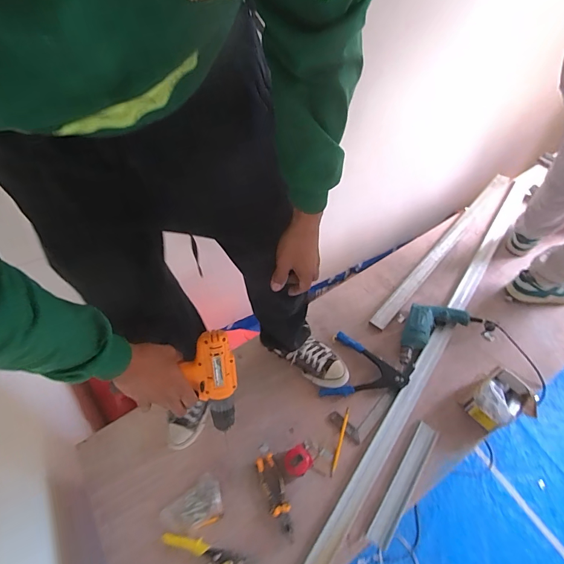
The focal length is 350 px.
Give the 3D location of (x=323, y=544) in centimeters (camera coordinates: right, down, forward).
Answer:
(9.2, 58.5, 78.4)

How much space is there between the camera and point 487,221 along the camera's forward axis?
51.22 inches

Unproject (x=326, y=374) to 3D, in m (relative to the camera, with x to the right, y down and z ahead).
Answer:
(0.127, 0.261, 0.993)

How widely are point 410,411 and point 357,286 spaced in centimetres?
45.8

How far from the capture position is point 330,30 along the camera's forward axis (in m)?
0.318

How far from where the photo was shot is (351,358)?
3.494 ft

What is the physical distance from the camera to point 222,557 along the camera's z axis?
78.6cm

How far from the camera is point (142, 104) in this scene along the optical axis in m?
0.334

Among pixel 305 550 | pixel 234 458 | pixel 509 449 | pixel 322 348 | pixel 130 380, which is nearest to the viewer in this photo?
pixel 130 380

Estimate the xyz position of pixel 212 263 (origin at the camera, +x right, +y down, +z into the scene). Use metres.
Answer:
(-0.158, -0.042, 0.798)

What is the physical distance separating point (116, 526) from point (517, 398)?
3.348ft

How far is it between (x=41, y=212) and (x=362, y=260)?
171.4cm

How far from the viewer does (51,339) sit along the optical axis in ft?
1.238

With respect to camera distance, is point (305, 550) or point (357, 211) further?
point (357, 211)

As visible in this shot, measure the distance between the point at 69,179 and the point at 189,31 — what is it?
0.999ft

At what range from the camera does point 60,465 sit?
1.026 metres

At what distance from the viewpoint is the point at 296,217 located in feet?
1.744

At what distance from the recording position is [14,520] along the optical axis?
0.774 meters

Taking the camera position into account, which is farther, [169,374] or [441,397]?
[441,397]

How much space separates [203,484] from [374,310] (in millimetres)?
703

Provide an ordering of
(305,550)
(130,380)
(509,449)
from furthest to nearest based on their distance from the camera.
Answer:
1. (509,449)
2. (305,550)
3. (130,380)

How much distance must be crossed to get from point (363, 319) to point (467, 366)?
1.060 ft

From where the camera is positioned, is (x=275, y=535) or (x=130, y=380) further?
(x=275, y=535)
